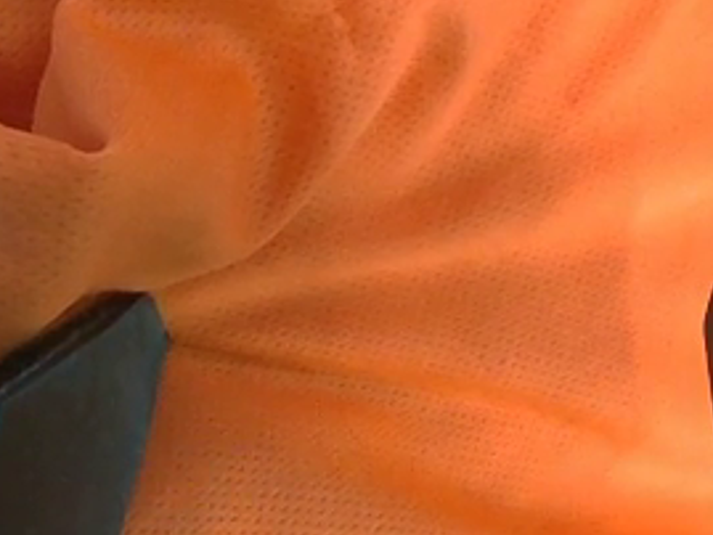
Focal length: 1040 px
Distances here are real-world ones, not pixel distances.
How far do you reckon the spot at pixel [178, 438] is from the spot at pixel [46, 369]? Use a full sentence. The direct distance between the spot at pixel [178, 438] and the spot at pixel [46, 369] works out to 32 millimetres.
Could you work out the distance between the spot at pixel [165, 237] and the spot at pixel [292, 422]? Use a full sentence. In the real scene, the spot at pixel [165, 237] and the spot at pixel [292, 422] are separated by 35 millimetres, point to point.
Give me the range from the camera to the spot at pixel [292, 422]. Use a full sentence. The picture puts the spot at pixel [292, 422] at a depth of 148 millimetres.
